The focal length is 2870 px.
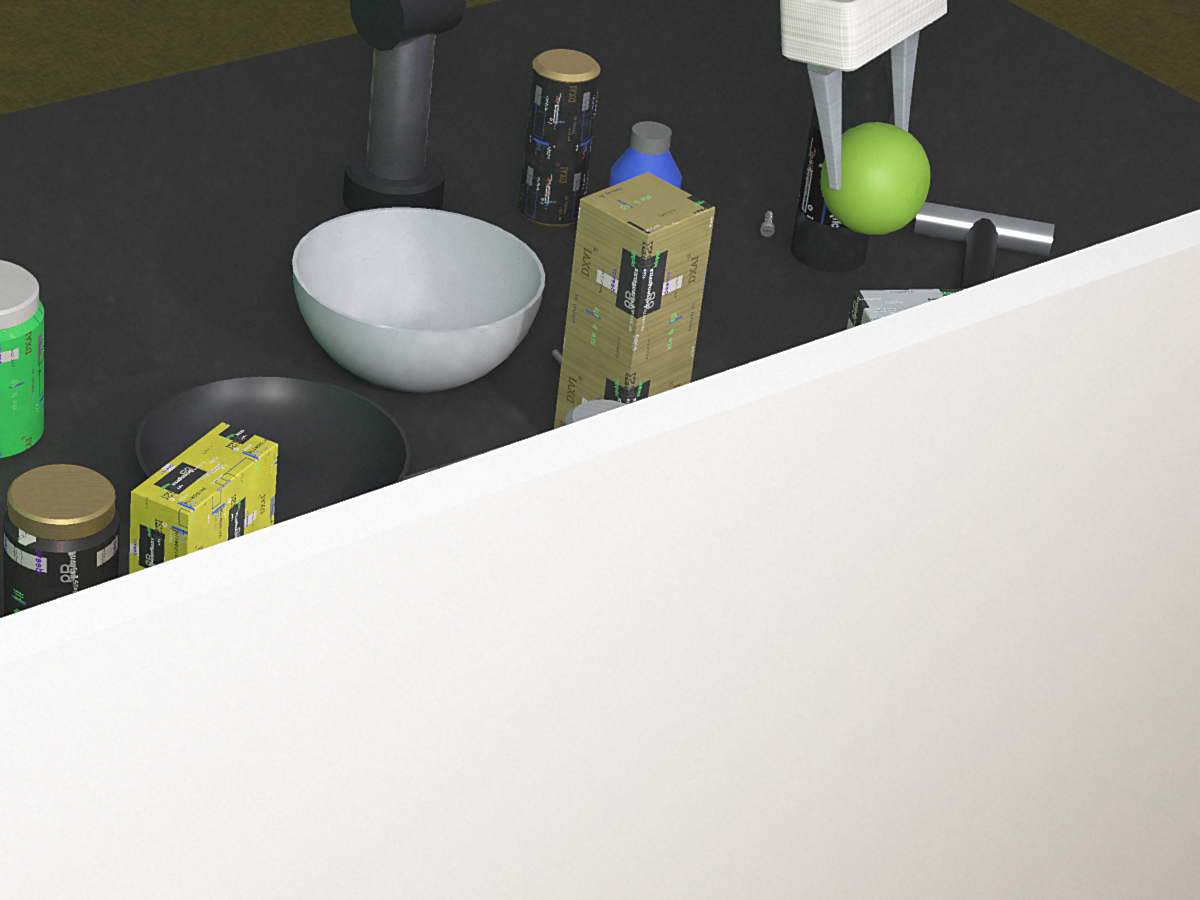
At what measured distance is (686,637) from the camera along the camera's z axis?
105.1 cm

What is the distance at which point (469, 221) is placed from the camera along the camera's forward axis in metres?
2.109

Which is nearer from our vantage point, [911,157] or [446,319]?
[911,157]

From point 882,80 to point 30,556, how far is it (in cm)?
82.8

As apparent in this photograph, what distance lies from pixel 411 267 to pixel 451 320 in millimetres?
50

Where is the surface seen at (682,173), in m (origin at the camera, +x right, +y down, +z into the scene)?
(0.068, -0.229, 2.380)

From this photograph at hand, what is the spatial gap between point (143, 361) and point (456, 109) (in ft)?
1.643

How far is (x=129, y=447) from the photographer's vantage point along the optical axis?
6.402 feet

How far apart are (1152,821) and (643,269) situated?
2.100 ft

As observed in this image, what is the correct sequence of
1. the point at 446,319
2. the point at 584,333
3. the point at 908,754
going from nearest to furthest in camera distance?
the point at 908,754 → the point at 584,333 → the point at 446,319

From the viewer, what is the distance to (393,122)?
2.216 m

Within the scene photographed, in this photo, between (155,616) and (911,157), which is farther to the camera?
(911,157)

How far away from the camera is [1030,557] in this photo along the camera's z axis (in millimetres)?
1179

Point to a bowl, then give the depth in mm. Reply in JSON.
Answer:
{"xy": [416, 292], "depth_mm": 2124}

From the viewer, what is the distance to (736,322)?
2.182 m

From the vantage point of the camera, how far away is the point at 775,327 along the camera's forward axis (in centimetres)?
218.1

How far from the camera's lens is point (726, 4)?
268.0 centimetres

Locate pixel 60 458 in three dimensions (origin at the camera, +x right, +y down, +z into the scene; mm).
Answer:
(-363, 6, 1931)
